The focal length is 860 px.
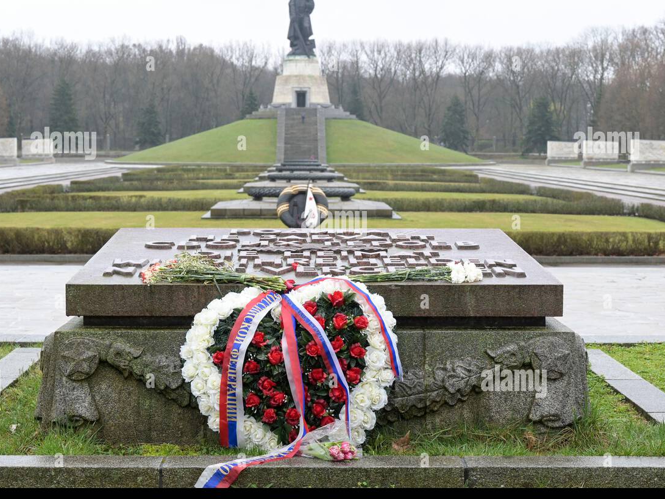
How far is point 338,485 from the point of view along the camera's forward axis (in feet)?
11.7

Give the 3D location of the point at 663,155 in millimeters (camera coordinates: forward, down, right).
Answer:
(45230, -4898, 17326)

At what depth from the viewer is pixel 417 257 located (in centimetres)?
470

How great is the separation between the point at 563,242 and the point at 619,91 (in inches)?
1889

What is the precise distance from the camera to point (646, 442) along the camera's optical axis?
3.86 metres

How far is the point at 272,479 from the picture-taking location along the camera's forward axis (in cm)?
354

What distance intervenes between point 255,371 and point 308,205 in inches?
163

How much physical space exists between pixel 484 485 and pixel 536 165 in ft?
173

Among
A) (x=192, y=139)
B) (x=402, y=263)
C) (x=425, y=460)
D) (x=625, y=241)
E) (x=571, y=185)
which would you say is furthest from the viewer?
(x=192, y=139)

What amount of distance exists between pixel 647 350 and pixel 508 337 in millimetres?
2653

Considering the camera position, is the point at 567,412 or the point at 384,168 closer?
the point at 567,412

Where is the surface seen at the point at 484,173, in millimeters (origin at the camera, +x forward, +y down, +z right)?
(41401, -3635, 7300)

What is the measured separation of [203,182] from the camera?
25.4 metres

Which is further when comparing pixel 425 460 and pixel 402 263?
pixel 402 263

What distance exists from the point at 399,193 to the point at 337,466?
2006cm

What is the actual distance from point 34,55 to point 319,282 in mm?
71849

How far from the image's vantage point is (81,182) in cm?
2531

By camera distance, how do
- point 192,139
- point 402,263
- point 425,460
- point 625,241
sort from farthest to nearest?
point 192,139 > point 625,241 > point 402,263 > point 425,460

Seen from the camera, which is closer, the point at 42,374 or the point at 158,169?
the point at 42,374

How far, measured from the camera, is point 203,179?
1137 inches

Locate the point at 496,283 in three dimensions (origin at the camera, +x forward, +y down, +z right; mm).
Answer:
(4041, 161, 767)

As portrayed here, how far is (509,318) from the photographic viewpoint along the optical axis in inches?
162

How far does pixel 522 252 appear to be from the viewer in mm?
4721
